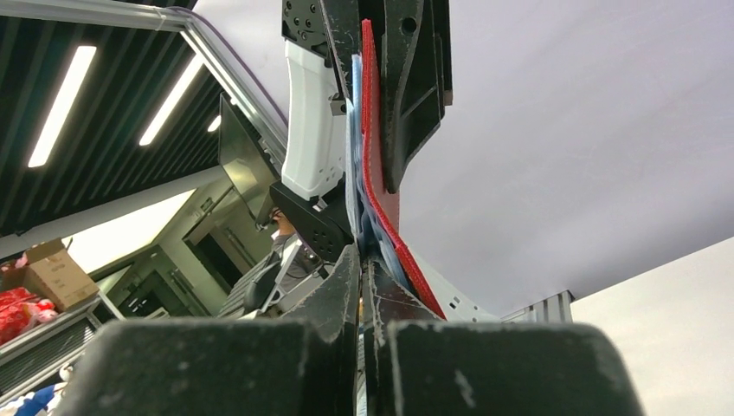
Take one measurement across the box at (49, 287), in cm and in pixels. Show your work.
Real size: about 46.2 cm
Edge pixels: (27, 259), (66, 308)
Size in pixels = sqrt((66 - 27)^2 + (308 - 259)^2) = 63 px
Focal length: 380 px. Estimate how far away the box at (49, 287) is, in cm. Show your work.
Depth = focal length * real size / size in pixels = 380 * 46.2 / 63 = 278.7 cm
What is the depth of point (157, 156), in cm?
373.5
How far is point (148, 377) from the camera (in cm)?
3.1
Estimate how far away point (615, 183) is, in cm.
60.6
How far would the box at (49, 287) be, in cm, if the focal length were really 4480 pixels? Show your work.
Depth = focal length * real size / size in pixels = 4480 * 46.2 / 63 = 3285.3 cm
